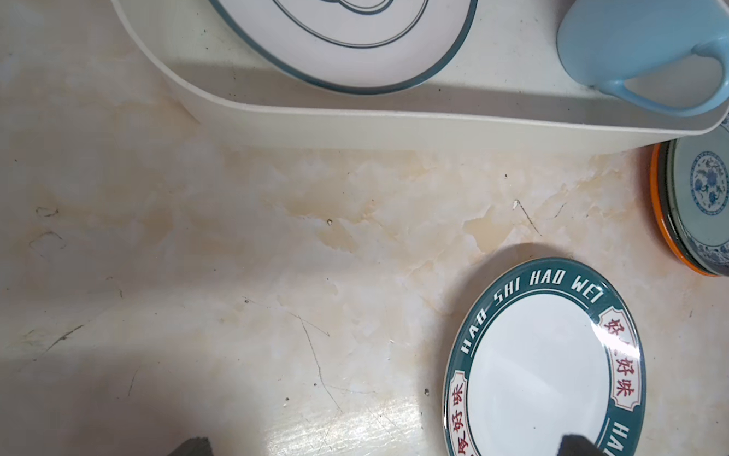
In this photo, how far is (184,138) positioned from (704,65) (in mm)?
324

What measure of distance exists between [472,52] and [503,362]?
21.0 centimetres

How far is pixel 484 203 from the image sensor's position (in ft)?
0.880

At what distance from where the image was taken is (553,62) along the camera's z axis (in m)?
0.294

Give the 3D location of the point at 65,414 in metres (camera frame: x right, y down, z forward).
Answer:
(-0.150, 0.088, 0.185)

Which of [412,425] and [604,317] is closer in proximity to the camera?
[412,425]

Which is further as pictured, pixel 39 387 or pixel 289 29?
pixel 289 29

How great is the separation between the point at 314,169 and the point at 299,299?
0.248 ft

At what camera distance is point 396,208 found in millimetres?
247

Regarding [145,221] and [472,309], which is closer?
[145,221]

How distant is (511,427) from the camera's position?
0.820 ft

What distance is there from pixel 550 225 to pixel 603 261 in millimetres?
62

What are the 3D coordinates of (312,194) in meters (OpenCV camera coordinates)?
(-0.032, -0.019, 0.231)

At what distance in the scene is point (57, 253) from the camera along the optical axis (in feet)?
0.628

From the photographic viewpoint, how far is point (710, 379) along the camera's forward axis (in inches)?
12.73

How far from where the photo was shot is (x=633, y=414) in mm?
273

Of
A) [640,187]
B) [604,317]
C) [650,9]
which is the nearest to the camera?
[650,9]

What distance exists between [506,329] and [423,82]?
172 mm

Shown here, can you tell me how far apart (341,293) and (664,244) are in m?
0.301

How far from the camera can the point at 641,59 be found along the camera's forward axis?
0.248 metres

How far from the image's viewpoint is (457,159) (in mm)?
264

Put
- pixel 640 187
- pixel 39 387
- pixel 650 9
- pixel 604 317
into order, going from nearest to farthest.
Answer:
1. pixel 39 387
2. pixel 650 9
3. pixel 604 317
4. pixel 640 187

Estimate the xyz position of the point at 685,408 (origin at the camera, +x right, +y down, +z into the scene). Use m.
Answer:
(0.291, 0.154, 0.311)
